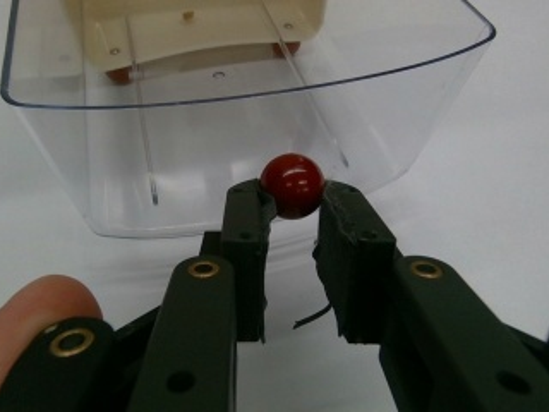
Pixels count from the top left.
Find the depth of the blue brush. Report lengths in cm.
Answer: No blue brush in view.
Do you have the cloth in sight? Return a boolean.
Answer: False
